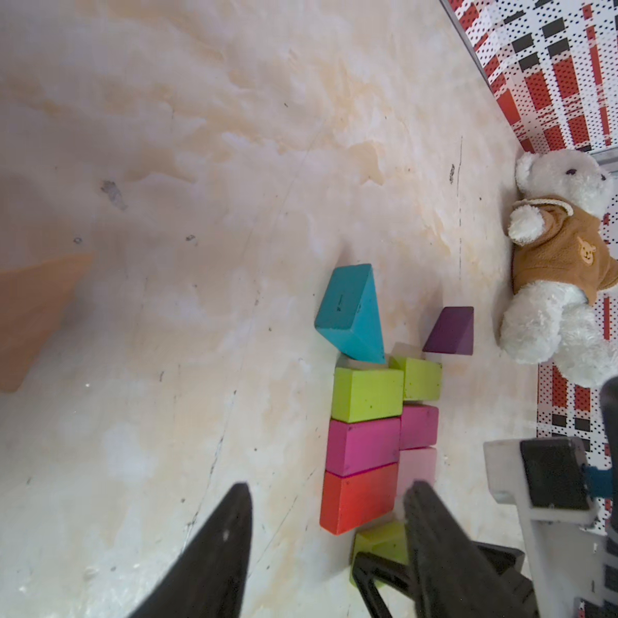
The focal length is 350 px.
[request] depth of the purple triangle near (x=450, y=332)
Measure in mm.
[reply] Estimated at 304 mm.
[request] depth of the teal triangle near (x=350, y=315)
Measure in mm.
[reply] Estimated at 192 mm.
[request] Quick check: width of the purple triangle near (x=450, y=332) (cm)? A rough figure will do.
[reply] 3 cm or so.
